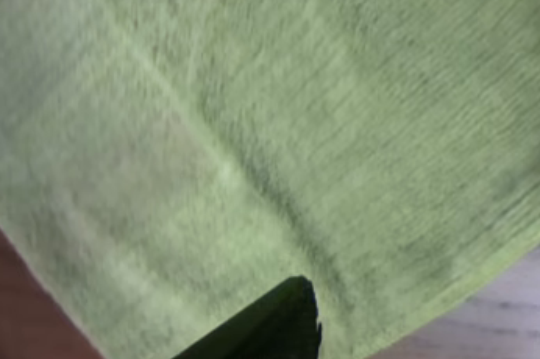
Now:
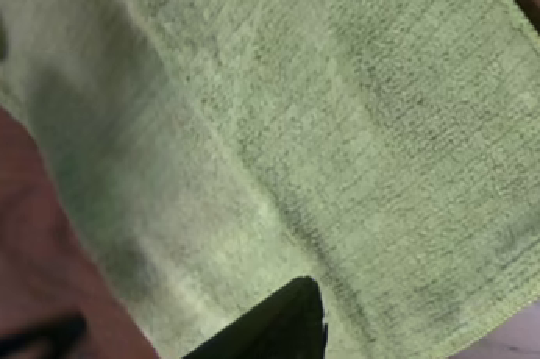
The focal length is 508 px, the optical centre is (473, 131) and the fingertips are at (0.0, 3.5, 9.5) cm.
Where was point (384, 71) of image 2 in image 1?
[372, 9]
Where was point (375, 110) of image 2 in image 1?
[360, 52]
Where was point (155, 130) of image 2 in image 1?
[91, 88]
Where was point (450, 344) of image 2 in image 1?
[441, 301]
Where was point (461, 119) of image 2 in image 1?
[456, 60]
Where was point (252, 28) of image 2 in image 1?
out of view
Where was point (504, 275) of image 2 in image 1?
[506, 219]
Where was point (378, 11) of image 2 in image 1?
out of view
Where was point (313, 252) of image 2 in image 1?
[284, 213]
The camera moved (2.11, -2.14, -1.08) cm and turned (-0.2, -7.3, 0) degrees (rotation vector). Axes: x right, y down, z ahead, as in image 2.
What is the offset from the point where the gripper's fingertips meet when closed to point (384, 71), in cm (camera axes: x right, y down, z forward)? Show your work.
Same point in image 1: (372, 9)
Lens distortion: small
With the camera's turn undone = (372, 9) rotated by (0.2, 7.3, 0) degrees = (438, 9)
Parallax in y = 9 - 71 = -62 px
Pixels from centre = 9 - 131 = -122 px
Depth = (focal length * move down - pixels from centre * move ahead) / parallax = (508 * (-2.14) - (-122) * (-1.08)) / (-62) = (-1087.12 - 131.76) / (-62) = -1218.88 / (-62) = 19.7 cm
Right of the camera = (x - centre x) * depth / focal length = (384 - 473) * 19.7 / 508 = -3.5 cm
Down from the camera = (y - centre y) * depth / focal length = (71 - 131) * 19.7 / 508 = -2.3 cm
Offset = (right, down, depth) - fingertips = (-3.5, -2.3, 19.7) - (0.0, 3.5, 9.5) = (-3.5, -5.8, 10.2) cm
Between the fingers? no
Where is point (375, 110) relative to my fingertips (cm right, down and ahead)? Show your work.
Same point in image 1: (360, 52)
Lens distortion: small
With the camera's turn undone = (360, 52) rotated by (0.2, 7.3, 0) degrees = (426, 52)
Parallax in y = 52 - 110 = -58 px
Pixels from centre = 52 - 131 = -79 px
Depth = (focal length * move down - pixels from centre * move ahead) / parallax = (508 * (-2.14) - (-79) * (-1.08)) / (-58) = (-1087.12 - 85.32) / (-58) = -1172.44 / (-58) = 20.2 cm
Right of the camera = (x - centre x) * depth / focal length = (375 - 473) * 20.2 / 508 = -3.9 cm
Down from the camera = (y - centre y) * depth / focal length = (110 - 131) * 20.2 / 508 = -0.8 cm
Offset = (right, down, depth) - fingertips = (-3.9, -0.8, 20.2) - (0.0, 3.5, 9.5) = (-3.9, -4.3, 10.7) cm
Between the fingers? no
